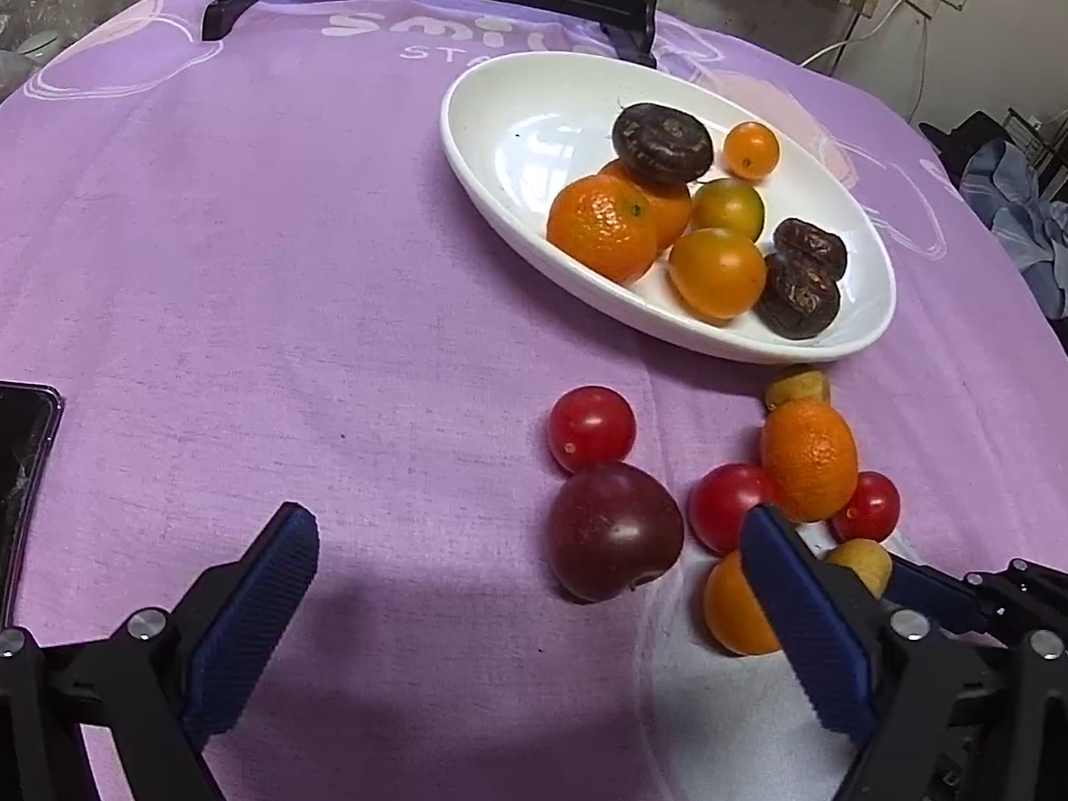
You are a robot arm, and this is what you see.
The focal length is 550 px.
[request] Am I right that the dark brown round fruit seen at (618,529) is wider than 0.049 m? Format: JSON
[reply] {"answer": false}
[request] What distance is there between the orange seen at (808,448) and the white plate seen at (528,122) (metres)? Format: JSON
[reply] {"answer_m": 0.231}
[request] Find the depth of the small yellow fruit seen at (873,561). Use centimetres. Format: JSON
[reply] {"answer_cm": 15.6}
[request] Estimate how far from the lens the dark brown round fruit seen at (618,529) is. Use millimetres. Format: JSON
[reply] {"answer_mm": 136}
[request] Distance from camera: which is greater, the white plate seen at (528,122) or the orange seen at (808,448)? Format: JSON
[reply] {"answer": "white plate"}
